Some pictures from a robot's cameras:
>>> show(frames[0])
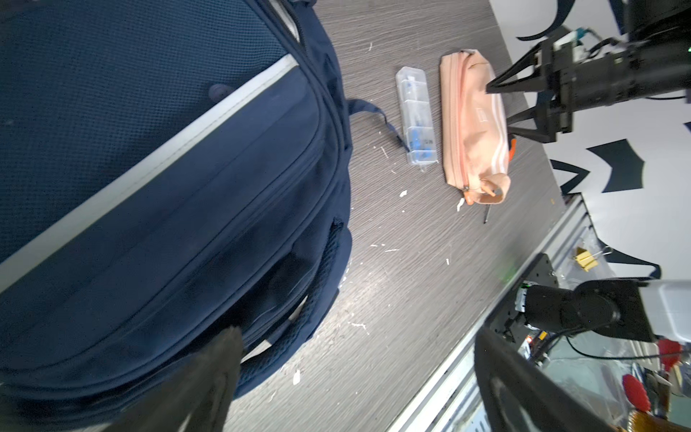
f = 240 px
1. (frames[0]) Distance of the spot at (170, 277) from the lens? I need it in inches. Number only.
5.6
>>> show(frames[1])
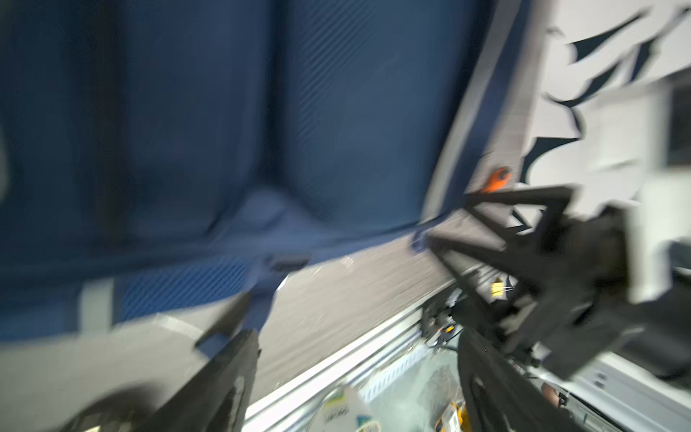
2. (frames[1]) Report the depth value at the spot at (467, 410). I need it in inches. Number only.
3.3
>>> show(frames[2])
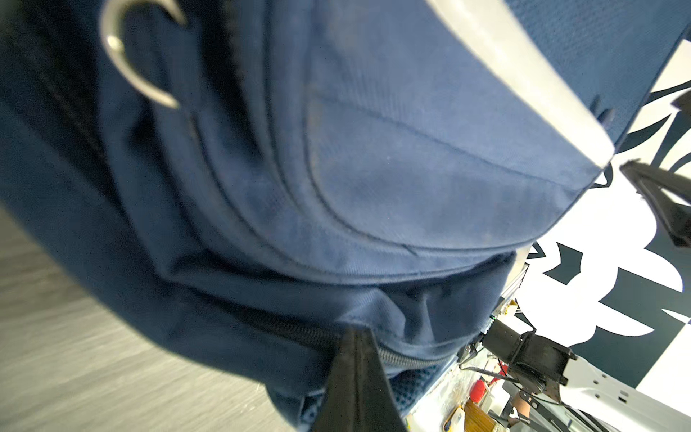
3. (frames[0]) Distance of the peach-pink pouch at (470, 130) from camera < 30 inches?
Yes
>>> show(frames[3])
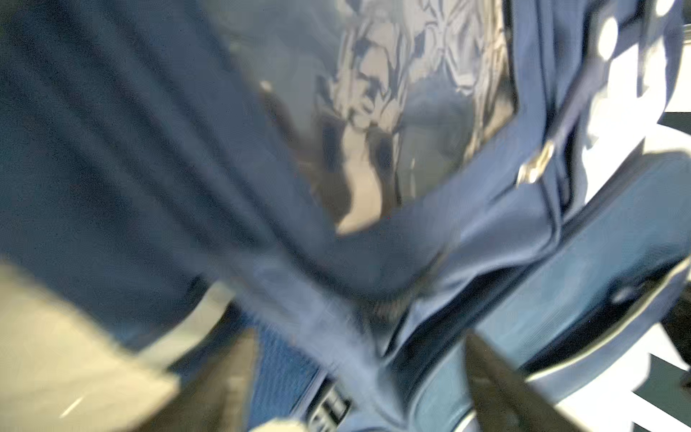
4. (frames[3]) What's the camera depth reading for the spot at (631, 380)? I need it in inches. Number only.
22.0
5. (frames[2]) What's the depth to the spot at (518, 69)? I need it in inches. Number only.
2.8
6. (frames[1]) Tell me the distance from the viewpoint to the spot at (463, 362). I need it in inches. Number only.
3.5
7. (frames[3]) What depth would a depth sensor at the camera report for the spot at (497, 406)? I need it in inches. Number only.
2.8
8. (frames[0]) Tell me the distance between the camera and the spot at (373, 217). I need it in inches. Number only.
12.0
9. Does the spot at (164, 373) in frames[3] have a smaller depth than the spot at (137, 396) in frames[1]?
Yes
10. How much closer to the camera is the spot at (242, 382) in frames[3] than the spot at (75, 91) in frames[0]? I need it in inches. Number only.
1.9
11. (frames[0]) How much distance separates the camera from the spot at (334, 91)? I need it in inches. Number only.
9.0
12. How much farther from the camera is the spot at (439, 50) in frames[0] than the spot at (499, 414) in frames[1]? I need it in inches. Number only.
13.0
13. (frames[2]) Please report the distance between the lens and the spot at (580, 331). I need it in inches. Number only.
25.7
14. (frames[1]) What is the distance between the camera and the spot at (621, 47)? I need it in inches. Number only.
18.9
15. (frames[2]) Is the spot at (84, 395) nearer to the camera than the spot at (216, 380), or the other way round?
spot at (84, 395)
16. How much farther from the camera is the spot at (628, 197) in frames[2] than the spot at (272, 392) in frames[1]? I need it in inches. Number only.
12.0
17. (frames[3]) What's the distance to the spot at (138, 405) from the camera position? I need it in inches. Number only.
4.5
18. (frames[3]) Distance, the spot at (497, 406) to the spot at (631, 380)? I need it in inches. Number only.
33.2
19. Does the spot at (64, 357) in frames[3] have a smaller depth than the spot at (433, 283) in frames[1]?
Yes
